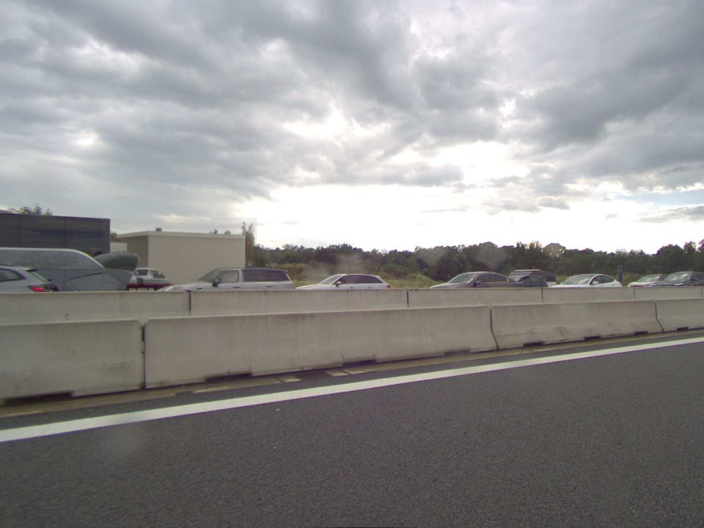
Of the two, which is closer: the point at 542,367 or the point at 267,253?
the point at 542,367

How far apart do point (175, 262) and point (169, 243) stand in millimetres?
956

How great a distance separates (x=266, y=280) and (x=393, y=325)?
673 cm

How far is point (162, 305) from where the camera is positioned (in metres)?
9.64

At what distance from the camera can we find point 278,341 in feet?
20.6

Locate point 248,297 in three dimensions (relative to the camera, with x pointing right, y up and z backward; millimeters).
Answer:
(-2498, -785, -10574)

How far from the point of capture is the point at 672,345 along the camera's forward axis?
335 inches

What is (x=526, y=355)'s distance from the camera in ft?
23.7

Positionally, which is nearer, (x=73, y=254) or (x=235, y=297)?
(x=235, y=297)

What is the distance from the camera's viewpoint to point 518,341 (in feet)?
27.8

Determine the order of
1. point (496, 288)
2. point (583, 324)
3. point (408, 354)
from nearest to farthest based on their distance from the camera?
point (408, 354), point (583, 324), point (496, 288)

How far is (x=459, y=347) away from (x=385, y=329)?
1.65 metres

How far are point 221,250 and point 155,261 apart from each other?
3305 millimetres

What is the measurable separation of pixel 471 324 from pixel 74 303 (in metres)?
7.92

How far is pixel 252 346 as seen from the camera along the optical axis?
609 cm

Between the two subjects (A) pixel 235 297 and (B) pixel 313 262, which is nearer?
(A) pixel 235 297

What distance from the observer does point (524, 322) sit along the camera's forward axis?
8811 millimetres

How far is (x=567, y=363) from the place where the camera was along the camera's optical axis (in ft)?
22.2

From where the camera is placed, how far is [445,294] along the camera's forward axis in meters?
13.5

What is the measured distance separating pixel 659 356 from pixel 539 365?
243 cm

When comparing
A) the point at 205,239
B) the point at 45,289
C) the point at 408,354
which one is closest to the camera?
the point at 408,354

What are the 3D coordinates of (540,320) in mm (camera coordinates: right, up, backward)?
(3993, -1151, -9037)

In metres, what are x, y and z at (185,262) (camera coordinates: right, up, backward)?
(-8.62, 0.06, -22.80)
